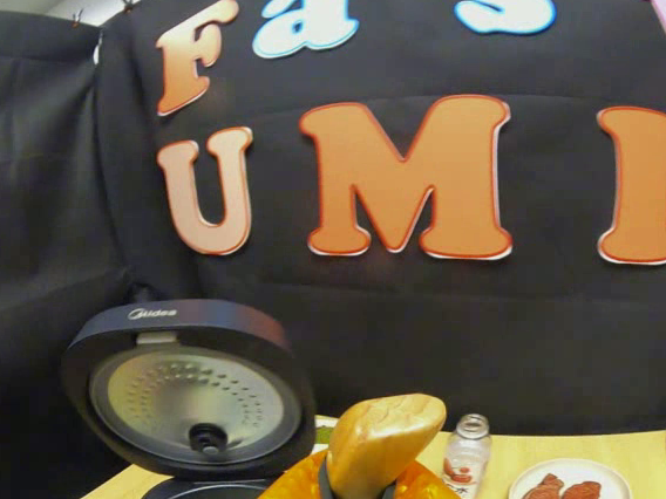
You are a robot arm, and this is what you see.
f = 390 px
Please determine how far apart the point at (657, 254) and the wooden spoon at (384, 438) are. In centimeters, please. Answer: 66.5
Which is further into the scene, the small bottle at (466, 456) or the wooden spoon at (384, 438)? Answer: small bottle
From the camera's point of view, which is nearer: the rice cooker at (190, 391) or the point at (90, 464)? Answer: rice cooker at (190, 391)
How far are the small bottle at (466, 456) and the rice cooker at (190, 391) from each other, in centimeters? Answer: 34.7
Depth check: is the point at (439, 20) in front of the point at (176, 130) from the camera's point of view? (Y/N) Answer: Y.
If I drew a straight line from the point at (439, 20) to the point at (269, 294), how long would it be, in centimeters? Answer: 72.6
